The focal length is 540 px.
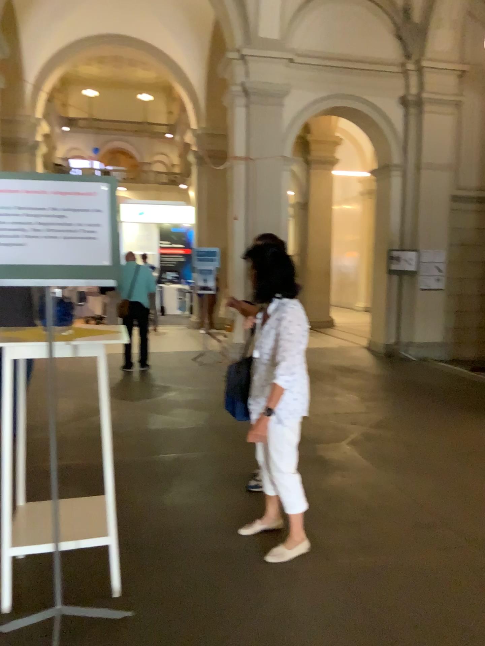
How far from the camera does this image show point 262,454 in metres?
2.88

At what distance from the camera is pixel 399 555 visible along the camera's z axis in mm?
2771

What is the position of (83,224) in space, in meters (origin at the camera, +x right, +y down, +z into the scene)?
(-0.58, -0.35, 1.95)

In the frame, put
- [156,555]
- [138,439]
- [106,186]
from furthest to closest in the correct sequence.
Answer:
[138,439] → [156,555] → [106,186]

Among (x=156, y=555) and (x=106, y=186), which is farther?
(x=156, y=555)

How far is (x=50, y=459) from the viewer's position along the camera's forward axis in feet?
6.79

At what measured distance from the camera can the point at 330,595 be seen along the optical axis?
2430 millimetres

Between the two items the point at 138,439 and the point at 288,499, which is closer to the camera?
the point at 288,499

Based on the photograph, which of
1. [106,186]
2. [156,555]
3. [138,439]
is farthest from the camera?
[138,439]

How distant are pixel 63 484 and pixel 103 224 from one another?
7.44 ft

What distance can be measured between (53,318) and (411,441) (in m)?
3.31

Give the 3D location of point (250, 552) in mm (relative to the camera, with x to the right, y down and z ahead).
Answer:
(34, 1191, 2750)

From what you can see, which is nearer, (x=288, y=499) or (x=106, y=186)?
(x=106, y=186)

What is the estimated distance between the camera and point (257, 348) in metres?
2.73

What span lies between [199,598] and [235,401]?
37.5 inches

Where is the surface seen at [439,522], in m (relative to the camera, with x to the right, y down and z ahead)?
(1.15, 1.18, 3.15)

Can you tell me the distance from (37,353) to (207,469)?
200 cm

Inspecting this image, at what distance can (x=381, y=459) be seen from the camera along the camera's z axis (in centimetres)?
414

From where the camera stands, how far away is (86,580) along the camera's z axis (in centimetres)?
251

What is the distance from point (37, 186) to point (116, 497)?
221 cm

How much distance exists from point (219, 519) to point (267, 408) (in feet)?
2.96

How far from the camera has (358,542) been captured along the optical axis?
2889 millimetres

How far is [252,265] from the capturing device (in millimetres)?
2615
